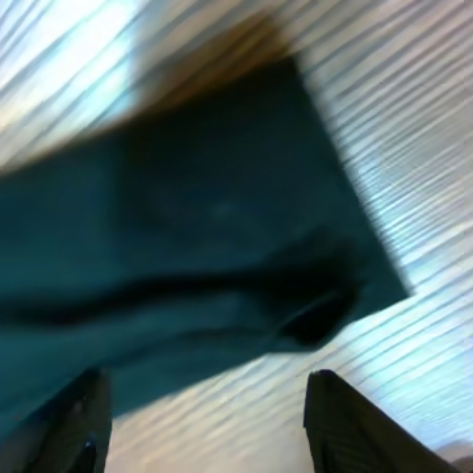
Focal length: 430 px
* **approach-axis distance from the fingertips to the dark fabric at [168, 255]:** 9.6 cm.
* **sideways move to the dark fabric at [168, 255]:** Left by 1.8 cm.
